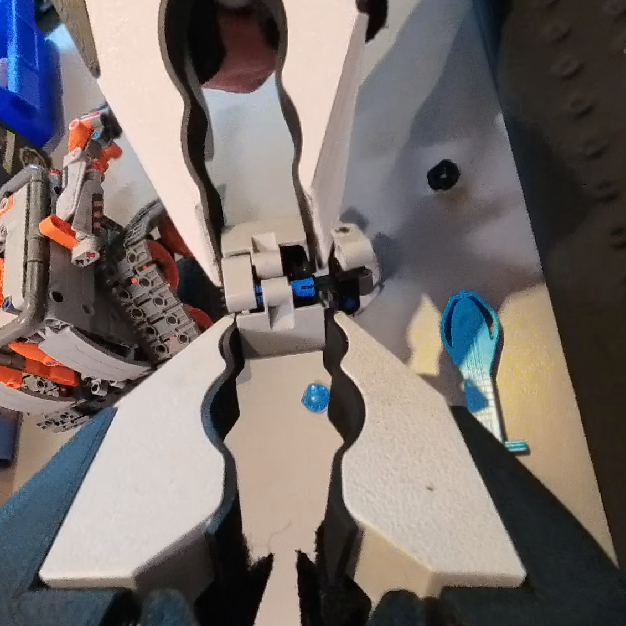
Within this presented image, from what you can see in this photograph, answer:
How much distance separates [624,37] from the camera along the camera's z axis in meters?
0.217

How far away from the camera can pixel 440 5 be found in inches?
11.74

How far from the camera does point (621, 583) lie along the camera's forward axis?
60mm

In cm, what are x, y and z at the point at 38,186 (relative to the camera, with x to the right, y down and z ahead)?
(-13.9, -6.1, 22.5)

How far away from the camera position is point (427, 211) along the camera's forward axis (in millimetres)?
253

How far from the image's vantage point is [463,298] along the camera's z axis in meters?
0.219

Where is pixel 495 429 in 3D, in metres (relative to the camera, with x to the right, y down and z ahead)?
(0.077, 0.051, 0.190)

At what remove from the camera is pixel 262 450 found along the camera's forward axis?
0.246m

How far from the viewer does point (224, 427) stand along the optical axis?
0.103 m

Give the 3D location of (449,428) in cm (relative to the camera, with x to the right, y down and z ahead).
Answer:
(2.6, 2.3, 8.8)

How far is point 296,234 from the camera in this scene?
0.132m

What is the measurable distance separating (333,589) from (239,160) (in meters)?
0.285

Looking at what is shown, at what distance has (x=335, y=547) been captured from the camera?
0.071 metres
